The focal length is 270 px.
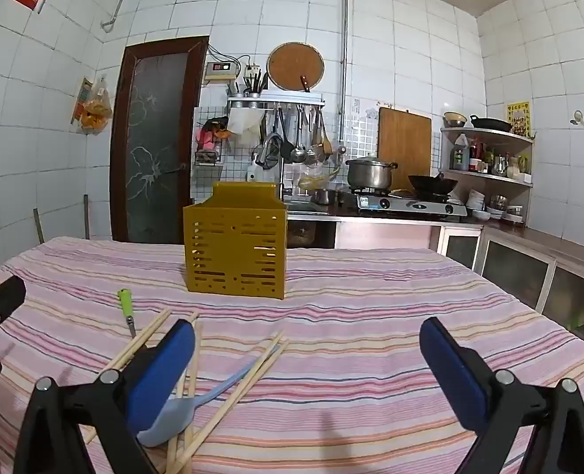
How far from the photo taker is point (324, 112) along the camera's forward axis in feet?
5.323

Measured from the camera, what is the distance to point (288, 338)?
0.289 m

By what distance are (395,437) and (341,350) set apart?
0.404 ft

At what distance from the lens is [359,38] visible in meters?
1.520

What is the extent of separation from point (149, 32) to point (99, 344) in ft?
6.928

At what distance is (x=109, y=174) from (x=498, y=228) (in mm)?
2535

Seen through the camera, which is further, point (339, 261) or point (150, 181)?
point (150, 181)

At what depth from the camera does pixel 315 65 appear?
153.3 centimetres

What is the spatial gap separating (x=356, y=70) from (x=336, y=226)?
1179mm

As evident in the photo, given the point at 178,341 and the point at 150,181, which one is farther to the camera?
the point at 150,181

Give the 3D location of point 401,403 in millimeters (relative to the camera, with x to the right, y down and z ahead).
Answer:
(91, 142, 187)

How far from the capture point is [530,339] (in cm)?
23.0

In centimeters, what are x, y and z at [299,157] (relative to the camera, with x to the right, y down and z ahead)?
(4.4, -46.6, 155.3)

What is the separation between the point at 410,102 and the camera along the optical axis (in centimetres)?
166.7

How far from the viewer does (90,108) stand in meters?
1.299

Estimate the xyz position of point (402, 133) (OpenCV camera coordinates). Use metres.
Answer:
(0.759, -0.725, 1.694)

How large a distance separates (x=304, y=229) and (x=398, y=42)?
5.331 feet

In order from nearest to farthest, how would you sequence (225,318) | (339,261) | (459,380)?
1. (459,380)
2. (225,318)
3. (339,261)

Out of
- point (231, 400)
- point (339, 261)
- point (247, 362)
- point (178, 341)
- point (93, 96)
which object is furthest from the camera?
point (93, 96)

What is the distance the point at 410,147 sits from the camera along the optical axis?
172.1 cm

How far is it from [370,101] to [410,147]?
1.410 ft

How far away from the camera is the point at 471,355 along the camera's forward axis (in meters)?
0.069

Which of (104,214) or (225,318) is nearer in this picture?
(225,318)
